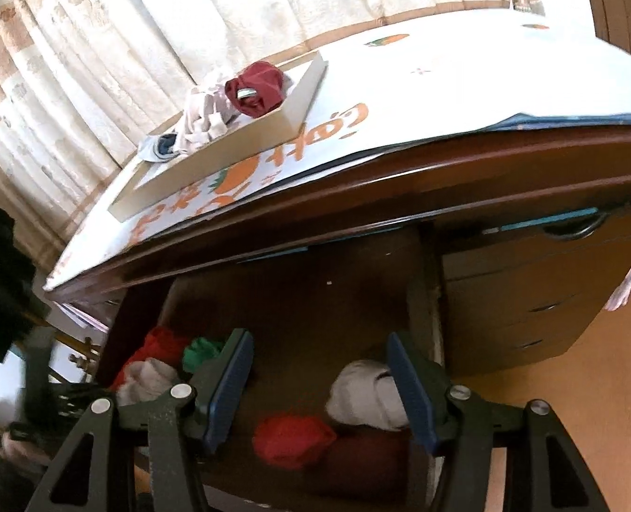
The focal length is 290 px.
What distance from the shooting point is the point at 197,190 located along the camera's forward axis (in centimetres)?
25.6

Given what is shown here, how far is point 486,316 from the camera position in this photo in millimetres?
342

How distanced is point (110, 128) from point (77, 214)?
54.2 cm

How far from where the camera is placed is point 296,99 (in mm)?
243

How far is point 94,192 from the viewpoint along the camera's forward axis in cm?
87.1

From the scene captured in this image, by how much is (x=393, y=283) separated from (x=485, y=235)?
0.103 meters

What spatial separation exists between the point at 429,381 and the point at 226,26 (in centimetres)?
77.0

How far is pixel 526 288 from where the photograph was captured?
0.916ft

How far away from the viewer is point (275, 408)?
0.249 meters

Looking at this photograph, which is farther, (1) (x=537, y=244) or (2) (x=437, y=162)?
(1) (x=537, y=244)

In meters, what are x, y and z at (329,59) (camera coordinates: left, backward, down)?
(-0.022, -0.409, -0.336)

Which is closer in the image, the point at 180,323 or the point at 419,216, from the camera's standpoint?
the point at 419,216

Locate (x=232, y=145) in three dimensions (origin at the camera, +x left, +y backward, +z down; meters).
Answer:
(0.075, -0.240, -0.099)

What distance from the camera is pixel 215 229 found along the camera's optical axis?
21.0cm

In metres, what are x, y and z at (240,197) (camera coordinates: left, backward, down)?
(0.053, -0.197, -0.042)

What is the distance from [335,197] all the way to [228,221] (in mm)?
82

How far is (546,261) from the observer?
0.235 meters

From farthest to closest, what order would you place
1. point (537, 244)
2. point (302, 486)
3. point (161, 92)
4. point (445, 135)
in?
1. point (161, 92)
2. point (537, 244)
3. point (302, 486)
4. point (445, 135)

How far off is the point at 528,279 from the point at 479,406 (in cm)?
28.2

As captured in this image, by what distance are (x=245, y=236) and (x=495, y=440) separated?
0.203 m

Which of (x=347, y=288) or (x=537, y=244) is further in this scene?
(x=347, y=288)

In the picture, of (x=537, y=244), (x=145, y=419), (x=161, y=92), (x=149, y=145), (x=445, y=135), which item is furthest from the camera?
(x=161, y=92)

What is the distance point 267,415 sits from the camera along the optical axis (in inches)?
9.66
